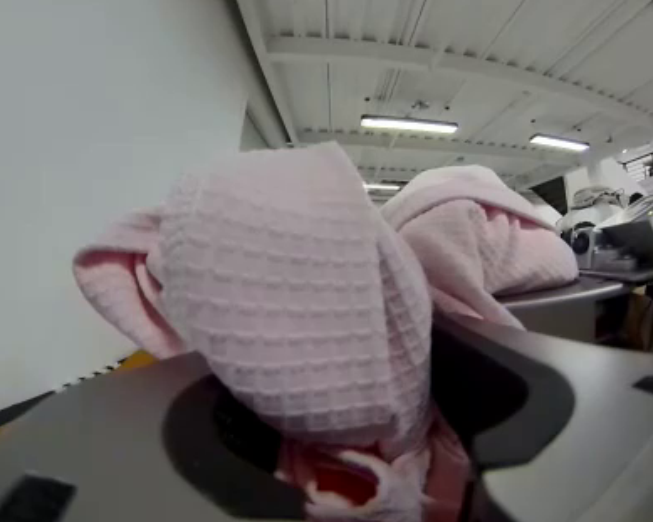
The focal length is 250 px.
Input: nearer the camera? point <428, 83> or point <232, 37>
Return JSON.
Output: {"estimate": "point <232, 37>"}
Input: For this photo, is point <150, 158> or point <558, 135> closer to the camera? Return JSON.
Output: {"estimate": "point <150, 158>"}
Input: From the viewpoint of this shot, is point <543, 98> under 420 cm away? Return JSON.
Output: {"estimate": true}
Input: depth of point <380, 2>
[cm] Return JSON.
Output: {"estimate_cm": 111}
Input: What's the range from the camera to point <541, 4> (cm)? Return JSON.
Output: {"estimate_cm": 77}
